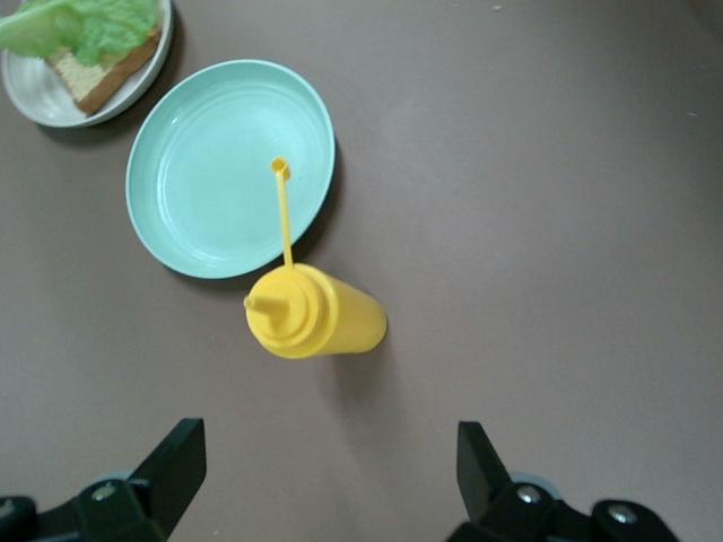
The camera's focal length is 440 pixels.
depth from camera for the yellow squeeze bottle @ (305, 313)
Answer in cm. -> I'd say 20.3 centimeters.
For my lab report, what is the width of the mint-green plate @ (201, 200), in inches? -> About 7.8 inches.
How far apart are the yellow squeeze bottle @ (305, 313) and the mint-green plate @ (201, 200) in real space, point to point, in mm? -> The distance is about 243 millimeters.
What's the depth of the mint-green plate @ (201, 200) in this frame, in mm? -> I'd say 397 millimeters.
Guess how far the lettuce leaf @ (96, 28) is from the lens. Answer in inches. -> Close to 16.3 inches.
